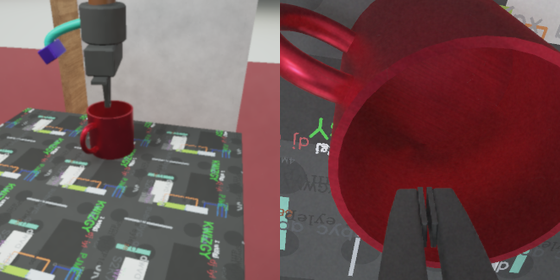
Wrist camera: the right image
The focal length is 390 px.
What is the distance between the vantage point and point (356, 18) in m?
0.176

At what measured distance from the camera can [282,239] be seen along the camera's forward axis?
0.794 feet

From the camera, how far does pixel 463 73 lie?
7.62 inches

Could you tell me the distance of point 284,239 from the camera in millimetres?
242

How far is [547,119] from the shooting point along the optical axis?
0.526ft

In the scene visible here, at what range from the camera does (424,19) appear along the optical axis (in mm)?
120

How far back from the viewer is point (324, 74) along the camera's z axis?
0.112 metres

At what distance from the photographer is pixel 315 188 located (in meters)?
0.224
